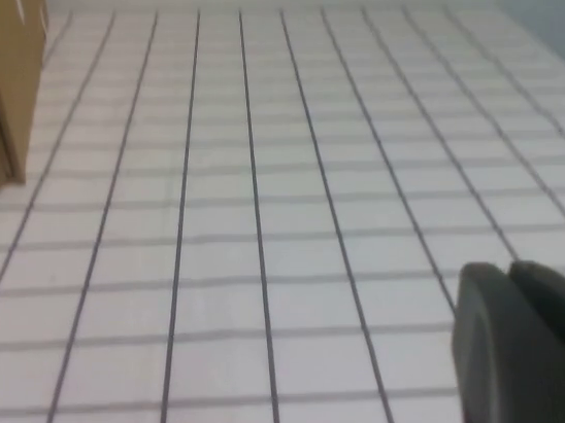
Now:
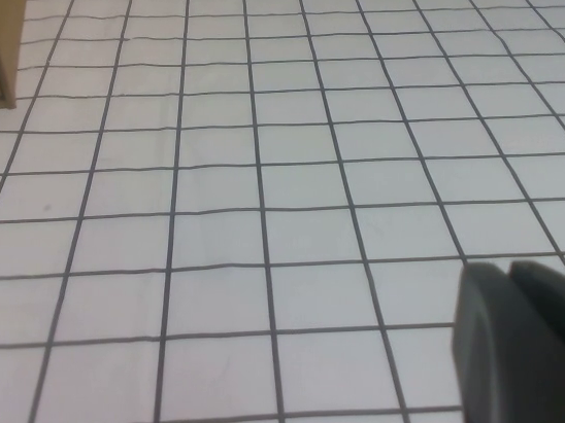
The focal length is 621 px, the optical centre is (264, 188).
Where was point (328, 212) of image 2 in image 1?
[328, 284]
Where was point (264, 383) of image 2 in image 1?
out of view
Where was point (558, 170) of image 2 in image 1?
[552, 240]
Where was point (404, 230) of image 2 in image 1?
[404, 298]
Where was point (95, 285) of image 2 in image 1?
[97, 354]
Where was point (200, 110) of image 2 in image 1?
[203, 186]
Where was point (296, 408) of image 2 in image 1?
out of view
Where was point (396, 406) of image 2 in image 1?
out of view
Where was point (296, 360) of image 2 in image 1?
out of view
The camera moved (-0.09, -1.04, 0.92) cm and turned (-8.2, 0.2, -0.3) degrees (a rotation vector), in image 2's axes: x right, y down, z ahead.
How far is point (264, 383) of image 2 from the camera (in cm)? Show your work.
Match in image 1: out of view, so can't triangulate
Estimated depth ≈ 24.9 cm
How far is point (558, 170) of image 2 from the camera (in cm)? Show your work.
Match in image 1: (552, 240)
Lens distortion: small
With the camera's turn undone = (552, 240) rotated by (8.2, -0.2, 0.3) degrees = (549, 152)
Disparity in y = 152 - 170 = -18 px
Pixels from centre = 152 - 188 = -36 px
Depth = (focal length · move down - pixels from centre · move ahead) / disparity = (621 · (-1.04) - (-36) · 0.92) / (-18) = (-645.84 - (-33.12)) / (-18) = -612.72 / (-18) = 34.0 cm
